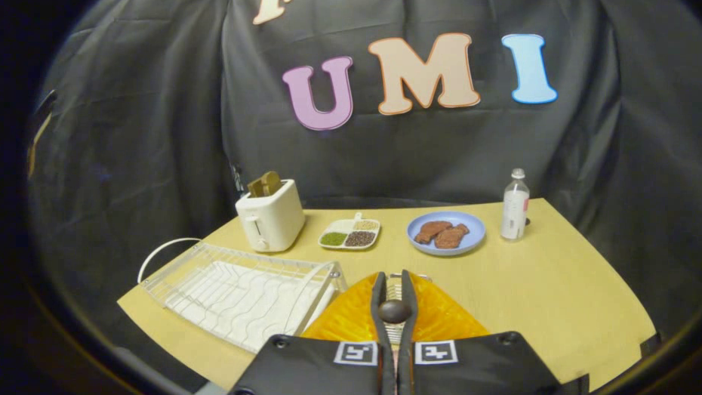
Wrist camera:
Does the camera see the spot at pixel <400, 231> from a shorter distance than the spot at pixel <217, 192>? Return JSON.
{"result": true}
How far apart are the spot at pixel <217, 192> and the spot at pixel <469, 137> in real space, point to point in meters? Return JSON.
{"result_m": 1.104}
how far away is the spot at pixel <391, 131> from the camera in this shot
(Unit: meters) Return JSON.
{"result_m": 0.816}
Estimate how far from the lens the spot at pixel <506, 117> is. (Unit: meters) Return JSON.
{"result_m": 0.658}
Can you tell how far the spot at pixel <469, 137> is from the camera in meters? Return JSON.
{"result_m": 0.734}
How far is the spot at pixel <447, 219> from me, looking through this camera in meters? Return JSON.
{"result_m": 0.646}
